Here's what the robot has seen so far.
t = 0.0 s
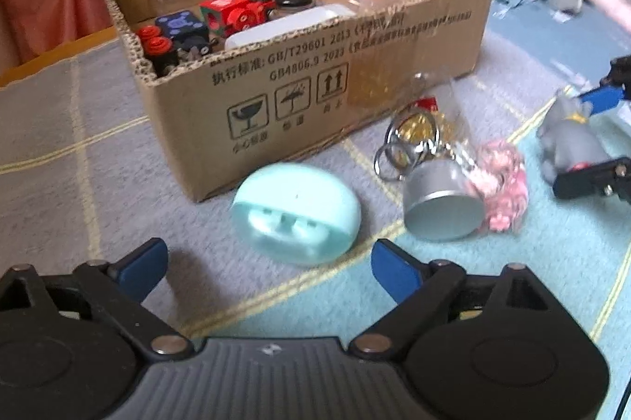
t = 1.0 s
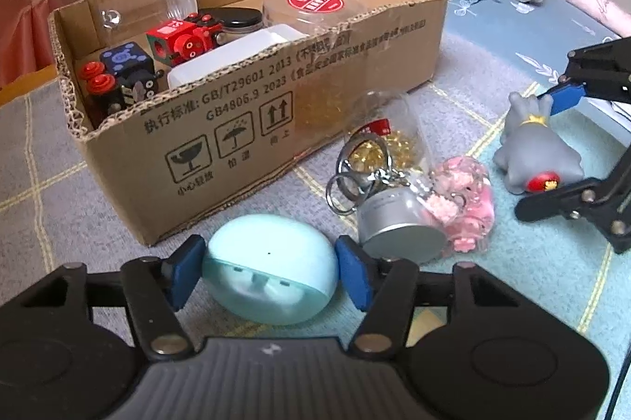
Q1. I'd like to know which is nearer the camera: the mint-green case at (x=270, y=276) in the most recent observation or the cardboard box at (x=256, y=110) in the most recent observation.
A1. The mint-green case

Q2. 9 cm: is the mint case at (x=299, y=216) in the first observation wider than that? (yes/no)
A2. No

